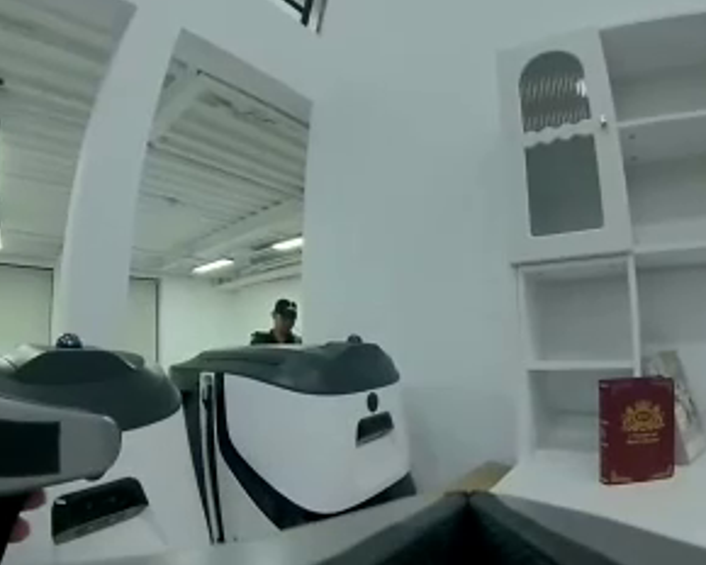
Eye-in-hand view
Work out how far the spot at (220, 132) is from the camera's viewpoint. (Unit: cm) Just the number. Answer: 279.8
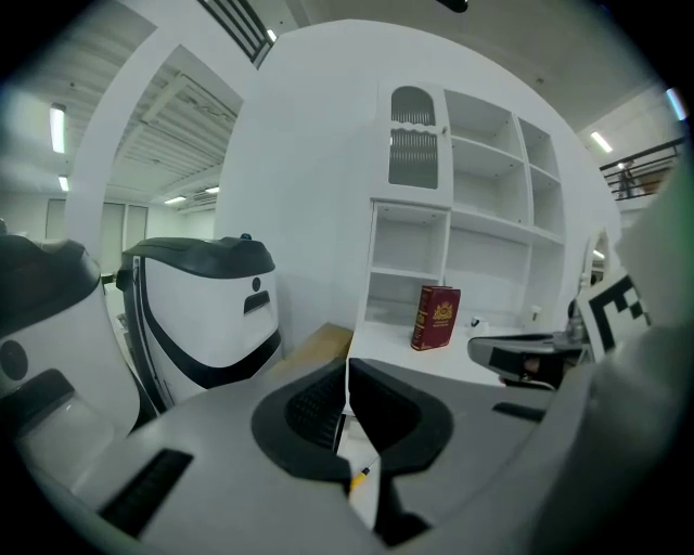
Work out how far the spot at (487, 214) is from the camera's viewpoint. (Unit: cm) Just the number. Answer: 68.8
